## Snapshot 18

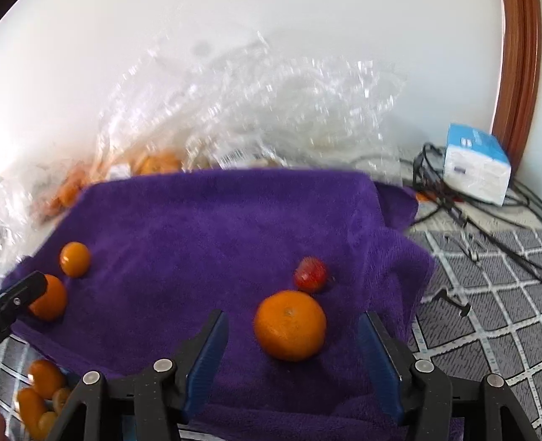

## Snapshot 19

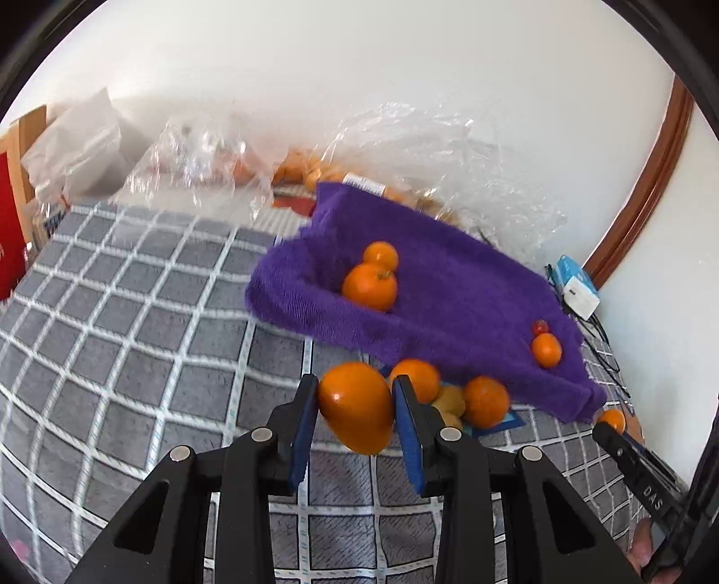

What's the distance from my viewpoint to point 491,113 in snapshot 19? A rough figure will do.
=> 335 millimetres or so.
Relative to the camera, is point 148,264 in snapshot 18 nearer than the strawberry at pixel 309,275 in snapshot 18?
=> No
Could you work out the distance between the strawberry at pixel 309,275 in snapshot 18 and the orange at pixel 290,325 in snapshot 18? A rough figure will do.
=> It comes to 43 millimetres.
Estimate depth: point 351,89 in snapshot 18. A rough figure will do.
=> 250 millimetres, roughly.
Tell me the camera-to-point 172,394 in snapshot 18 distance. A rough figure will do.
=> Somewhere near 58 millimetres.
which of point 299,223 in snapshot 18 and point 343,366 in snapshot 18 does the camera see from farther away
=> Point 299,223 in snapshot 18, it's more distant.
